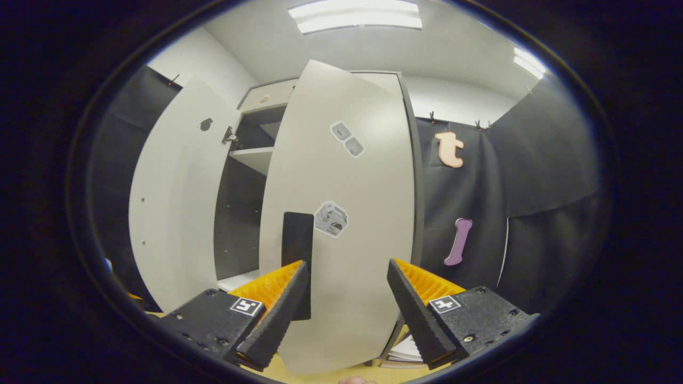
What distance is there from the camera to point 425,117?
929 mm

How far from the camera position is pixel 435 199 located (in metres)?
0.752

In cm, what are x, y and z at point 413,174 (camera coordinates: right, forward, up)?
(13.4, 30.0, 4.7)

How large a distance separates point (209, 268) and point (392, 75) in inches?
32.05

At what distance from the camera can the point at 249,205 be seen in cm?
53.3

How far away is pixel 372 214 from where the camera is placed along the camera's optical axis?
0.268 m

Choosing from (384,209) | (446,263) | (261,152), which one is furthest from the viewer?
(446,263)

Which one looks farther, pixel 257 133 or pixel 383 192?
pixel 257 133

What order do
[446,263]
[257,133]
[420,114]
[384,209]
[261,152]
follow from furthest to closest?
[420,114] → [446,263] → [257,133] → [261,152] → [384,209]

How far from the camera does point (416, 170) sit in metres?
0.297

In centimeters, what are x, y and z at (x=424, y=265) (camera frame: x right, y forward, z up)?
(40.3, 70.7, -38.6)

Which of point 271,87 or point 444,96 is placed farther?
point 444,96

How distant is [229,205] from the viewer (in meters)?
0.430

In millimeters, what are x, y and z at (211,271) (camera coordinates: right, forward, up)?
(-366, 327, -240)

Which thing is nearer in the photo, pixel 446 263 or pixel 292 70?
pixel 446 263

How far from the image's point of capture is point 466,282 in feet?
2.099

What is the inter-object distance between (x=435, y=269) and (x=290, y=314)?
85.3 centimetres

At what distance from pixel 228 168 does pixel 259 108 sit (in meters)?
0.221

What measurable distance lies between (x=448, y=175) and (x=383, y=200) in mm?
701

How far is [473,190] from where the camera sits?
0.724m

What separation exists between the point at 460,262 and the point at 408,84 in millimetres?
1507

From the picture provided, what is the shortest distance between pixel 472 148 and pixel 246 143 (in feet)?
3.787

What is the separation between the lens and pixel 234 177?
1.454ft
